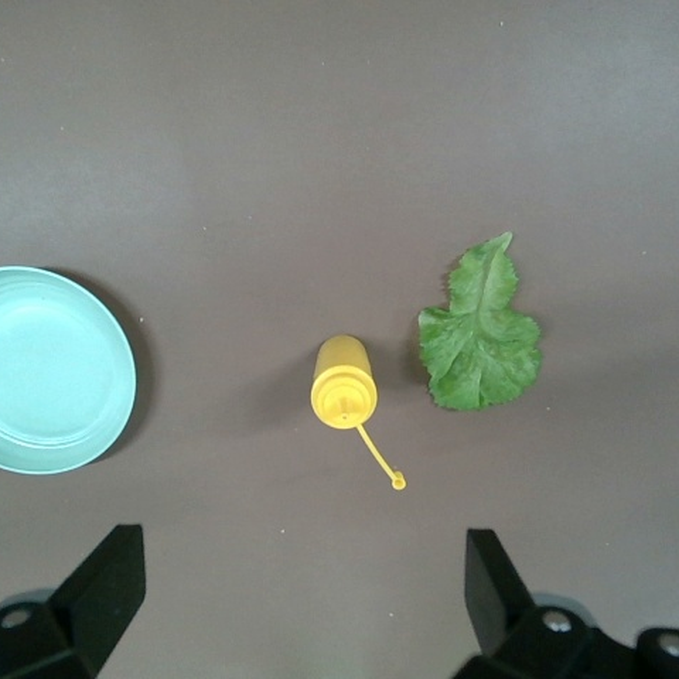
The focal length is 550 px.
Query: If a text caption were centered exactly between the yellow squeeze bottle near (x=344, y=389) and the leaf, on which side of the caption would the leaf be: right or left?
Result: right
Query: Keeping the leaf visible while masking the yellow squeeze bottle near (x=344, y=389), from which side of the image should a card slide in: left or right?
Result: left
